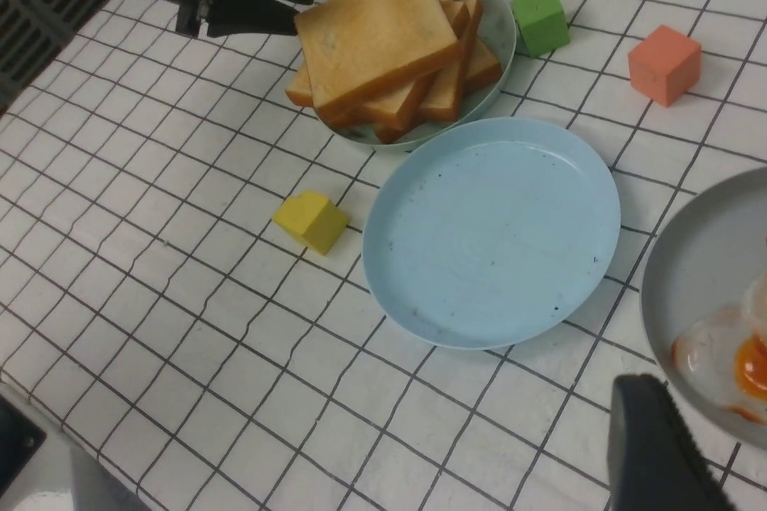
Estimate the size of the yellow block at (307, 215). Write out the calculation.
Real span ≈ 4.8 cm
Edges: (287, 199), (337, 239)
Span in pixels = sqrt((337 - 287)^2 + (239 - 199)^2) = 64 px
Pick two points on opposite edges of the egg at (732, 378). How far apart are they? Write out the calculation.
Real span ≈ 4.4 cm
Edges: (707, 400), (766, 349)
Span in pixels = sqrt((766 - 707)^2 + (400 - 349)^2) = 78 px
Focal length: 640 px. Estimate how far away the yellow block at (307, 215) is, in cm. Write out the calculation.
Distance from the camera = focal length * real span / span in pixels = 640 * 4.8 / 64 = 48.0 cm
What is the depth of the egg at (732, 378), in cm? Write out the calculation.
Distance from the camera = focal length * real span / span in pixels = 640 * 4.4 / 78 = 36.1 cm
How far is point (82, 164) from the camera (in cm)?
66.1
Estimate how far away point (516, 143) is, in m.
0.494
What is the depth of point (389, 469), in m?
0.412
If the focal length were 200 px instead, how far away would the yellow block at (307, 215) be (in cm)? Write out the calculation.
Distance from the camera = focal length * real span / span in pixels = 200 * 4.8 / 64 = 15.0 cm
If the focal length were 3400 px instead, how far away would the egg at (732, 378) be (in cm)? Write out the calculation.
Distance from the camera = focal length * real span / span in pixels = 3400 * 4.4 / 78 = 191.8 cm
